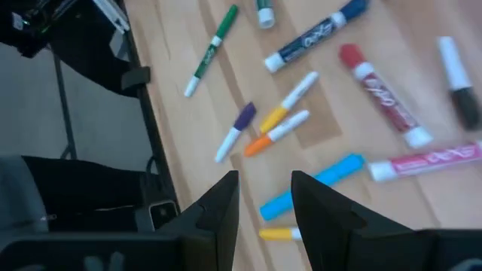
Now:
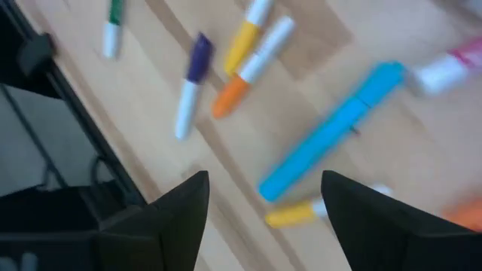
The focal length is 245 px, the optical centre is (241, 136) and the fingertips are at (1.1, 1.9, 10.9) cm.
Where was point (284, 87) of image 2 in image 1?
[293, 150]
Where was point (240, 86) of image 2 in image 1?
[267, 141]
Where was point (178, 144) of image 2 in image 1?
[214, 165]
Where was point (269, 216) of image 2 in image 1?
[262, 231]
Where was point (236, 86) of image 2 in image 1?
[264, 141]
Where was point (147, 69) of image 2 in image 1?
[208, 111]
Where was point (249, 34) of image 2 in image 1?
[281, 112]
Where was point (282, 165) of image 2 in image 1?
[279, 198]
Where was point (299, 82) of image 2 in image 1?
[303, 149]
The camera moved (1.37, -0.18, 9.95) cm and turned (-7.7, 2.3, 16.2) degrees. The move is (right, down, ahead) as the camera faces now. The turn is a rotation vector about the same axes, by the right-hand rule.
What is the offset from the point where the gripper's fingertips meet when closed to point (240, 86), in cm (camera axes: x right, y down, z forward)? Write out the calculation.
Same point in image 1: (267, 141)
Lens distortion: small
Without the rotation = (267, 141) rotated by (7.7, -2.3, -16.2) degrees = (253, 102)
Shift in y = 102 - 86 = 16 px
Pixels from centre = 102 - 136 = -34 px
Depth = (focal length × move down - pixels from centre × move ahead) / shift = (245 × (-0.18) - (-34) × 9.95) / 16 = (-44.1 - (-338.3)) / 16 = 294.2 / 16 = 18.4 cm
Right of the camera = (x - centre x) × depth / focal length = (240 - 241) × 18.4 / 245 = -0.1 cm
Down from the camera = (y - centre y) × depth / focal length = (86 - 136) × 18.4 / 245 = -3.8 cm
From the fingertips = (right, down, depth) - fingertips = (-0.1, -3.8, 18.4) - (1.1, 1.9, 10.9) = (-1.2, -5.7, 7.5) cm
Would the fingertips close on that exact spot? no
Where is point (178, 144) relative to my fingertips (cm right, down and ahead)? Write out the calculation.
Same point in image 1: (214, 165)
Lens distortion: small
Without the rotation = (214, 165) rotated by (7.7, -2.3, -16.2) degrees = (209, 140)
Shift in x = 209 - 178 = 31 px
Pixels from centre = 209 - 241 = -32 px
Depth = (focal length × move right - pixels from centre × move ahead) / shift = (245 × 1.37 - (-32) × 9.95) / 31 = (335.65 - (-318.4)) / 31 = 654.05 / 31 = 21.1 cm
Right of the camera = (x - centre x) × depth / focal length = (178 - 241) × 21.1 / 245 = -5.4 cm
Down from the camera = (y - centre y) × depth / focal length = (144 - 136) × 21.1 / 245 = 0.7 cm
From the fingertips = (right, down, depth) - fingertips = (-5.4, 0.7, 21.1) - (1.1, 1.9, 10.9) = (-6.5, -1.2, 10.2) cm
Would the fingertips close on that exact spot? no
